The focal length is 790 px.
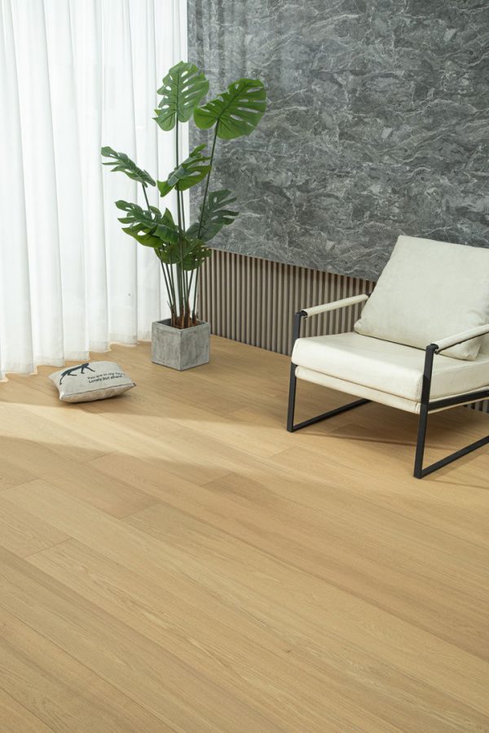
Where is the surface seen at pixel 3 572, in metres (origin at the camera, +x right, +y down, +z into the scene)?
(-0.72, 0.62, 2.35)

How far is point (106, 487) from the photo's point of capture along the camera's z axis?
9.61 feet

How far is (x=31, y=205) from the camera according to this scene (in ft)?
13.3

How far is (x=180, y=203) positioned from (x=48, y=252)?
781 mm

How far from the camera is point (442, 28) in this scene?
3.51m

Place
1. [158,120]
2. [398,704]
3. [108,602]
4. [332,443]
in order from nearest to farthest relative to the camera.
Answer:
[398,704]
[108,602]
[332,443]
[158,120]

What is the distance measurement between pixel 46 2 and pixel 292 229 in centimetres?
168

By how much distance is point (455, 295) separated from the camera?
338 cm

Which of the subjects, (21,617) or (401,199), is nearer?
(21,617)

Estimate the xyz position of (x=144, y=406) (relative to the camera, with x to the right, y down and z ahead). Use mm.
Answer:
(-478, 193, 3760)

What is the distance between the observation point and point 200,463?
3.17m

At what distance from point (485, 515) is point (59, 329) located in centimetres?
244

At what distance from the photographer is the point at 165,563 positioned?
2.43m

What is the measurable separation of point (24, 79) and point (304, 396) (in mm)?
2103

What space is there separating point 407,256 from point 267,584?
1.81 m

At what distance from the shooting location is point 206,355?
14.5ft

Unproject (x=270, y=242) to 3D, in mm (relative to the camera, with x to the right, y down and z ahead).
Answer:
(150, -704, 4453)

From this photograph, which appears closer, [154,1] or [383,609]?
[383,609]

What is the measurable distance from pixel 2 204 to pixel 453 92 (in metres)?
2.21

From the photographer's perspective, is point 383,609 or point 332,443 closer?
point 383,609

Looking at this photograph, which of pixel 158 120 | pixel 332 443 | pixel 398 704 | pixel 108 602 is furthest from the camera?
pixel 158 120

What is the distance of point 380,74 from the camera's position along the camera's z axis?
3756 mm

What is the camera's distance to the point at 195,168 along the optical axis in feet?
13.0
